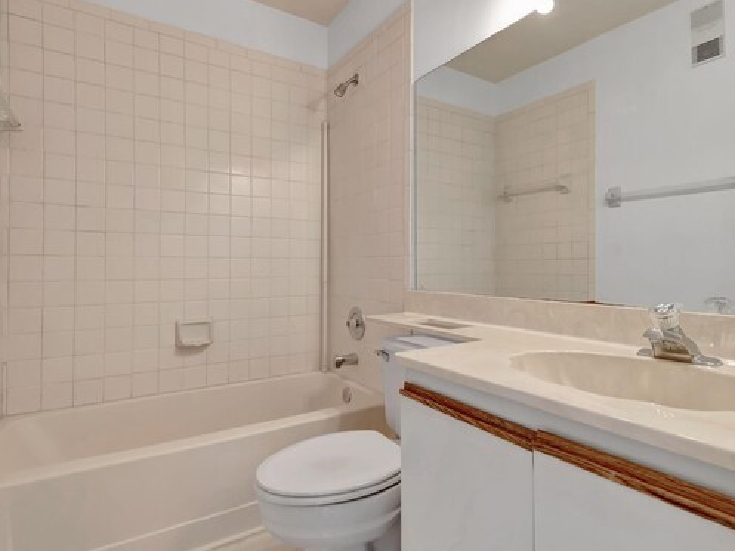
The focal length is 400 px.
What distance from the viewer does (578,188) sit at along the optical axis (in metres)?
1.15

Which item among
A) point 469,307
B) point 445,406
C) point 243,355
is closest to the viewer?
point 445,406

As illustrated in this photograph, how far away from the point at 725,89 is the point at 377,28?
59.6 inches

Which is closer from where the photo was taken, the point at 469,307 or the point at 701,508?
the point at 701,508

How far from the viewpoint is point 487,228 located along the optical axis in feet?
4.78

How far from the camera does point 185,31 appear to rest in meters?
1.99

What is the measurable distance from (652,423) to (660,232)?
702 mm

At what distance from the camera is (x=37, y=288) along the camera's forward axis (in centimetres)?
171

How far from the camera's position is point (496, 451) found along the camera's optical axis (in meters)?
0.64

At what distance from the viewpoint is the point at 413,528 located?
818 mm

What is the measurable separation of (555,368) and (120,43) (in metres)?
2.23

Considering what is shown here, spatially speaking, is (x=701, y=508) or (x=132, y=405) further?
(x=132, y=405)

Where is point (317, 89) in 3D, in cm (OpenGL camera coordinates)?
(-29, 111, -236)

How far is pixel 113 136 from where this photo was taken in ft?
6.05

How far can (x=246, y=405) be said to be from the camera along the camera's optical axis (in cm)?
210

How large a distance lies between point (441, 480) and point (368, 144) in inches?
64.0

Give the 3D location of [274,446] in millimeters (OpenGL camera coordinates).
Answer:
(-352, -654, -1522)

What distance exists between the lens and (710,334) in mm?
833

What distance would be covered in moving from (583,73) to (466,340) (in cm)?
85

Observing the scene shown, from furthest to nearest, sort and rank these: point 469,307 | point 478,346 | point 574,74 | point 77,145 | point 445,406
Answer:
point 77,145
point 469,307
point 574,74
point 478,346
point 445,406

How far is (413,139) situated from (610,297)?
3.39 ft

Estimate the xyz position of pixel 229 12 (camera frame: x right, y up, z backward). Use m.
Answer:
(-0.71, 1.38, -2.09)

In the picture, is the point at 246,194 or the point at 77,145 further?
the point at 246,194
